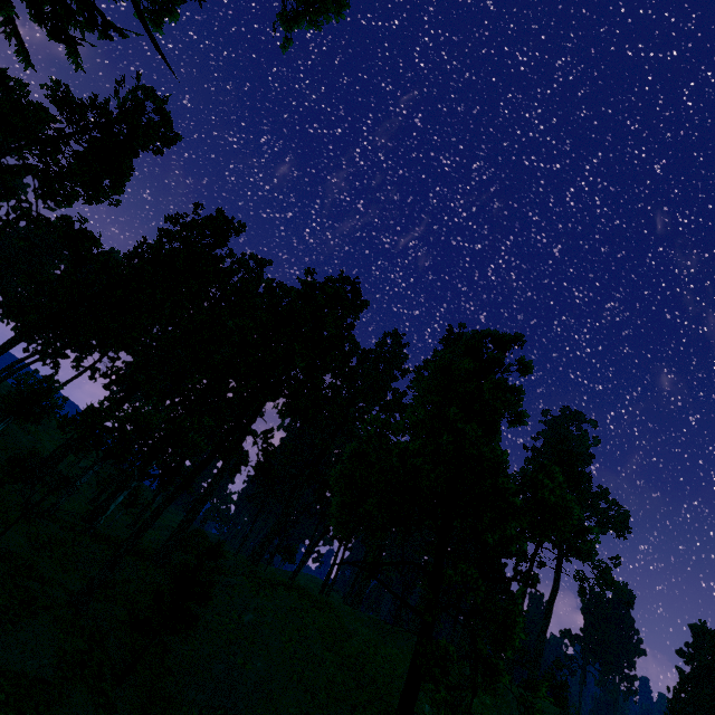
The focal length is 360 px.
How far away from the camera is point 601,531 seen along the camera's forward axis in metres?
68.0

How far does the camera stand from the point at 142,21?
1655cm

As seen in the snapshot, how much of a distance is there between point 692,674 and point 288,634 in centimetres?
7777

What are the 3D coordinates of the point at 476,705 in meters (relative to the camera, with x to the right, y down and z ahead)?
(9.63, 28.15, 28.92)

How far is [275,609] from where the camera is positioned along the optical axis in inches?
1018

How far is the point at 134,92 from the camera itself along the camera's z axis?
117ft

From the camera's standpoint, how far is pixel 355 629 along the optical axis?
31.1 m

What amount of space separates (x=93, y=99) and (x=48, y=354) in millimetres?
41747

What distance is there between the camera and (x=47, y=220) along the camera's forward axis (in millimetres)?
31203

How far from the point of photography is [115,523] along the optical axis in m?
46.9

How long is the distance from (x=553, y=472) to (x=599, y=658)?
104331 millimetres

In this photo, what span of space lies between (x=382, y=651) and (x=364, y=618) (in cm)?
363

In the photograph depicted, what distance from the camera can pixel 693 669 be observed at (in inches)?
2363

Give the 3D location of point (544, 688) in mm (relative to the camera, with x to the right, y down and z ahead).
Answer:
(4327, 7659, 8266)

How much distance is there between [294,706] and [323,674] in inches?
142

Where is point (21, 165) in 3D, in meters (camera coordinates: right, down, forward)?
(-28.00, -15.98, 29.81)

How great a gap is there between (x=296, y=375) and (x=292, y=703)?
1890 cm

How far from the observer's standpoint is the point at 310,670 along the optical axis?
76.4 ft
